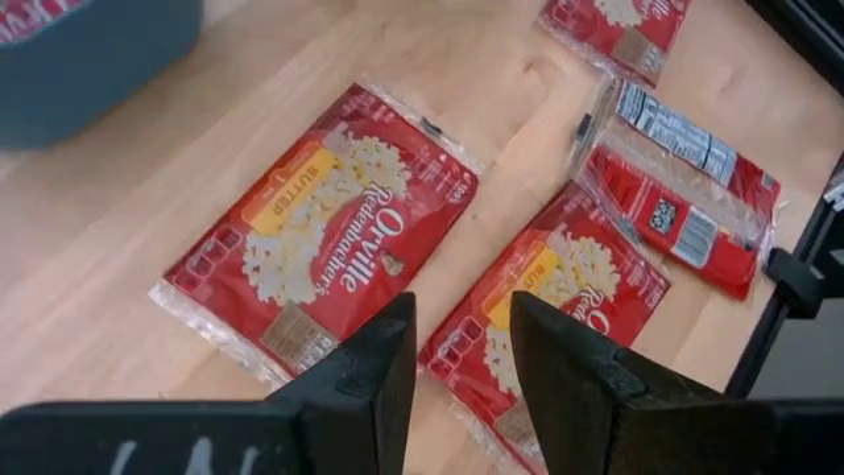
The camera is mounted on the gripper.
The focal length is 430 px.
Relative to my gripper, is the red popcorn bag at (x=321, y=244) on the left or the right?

left

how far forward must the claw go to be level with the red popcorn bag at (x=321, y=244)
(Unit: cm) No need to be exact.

13 cm

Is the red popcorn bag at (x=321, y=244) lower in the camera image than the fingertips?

no

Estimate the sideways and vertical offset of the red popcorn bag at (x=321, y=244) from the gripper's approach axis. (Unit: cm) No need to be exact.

7 cm to the left, 3 cm down

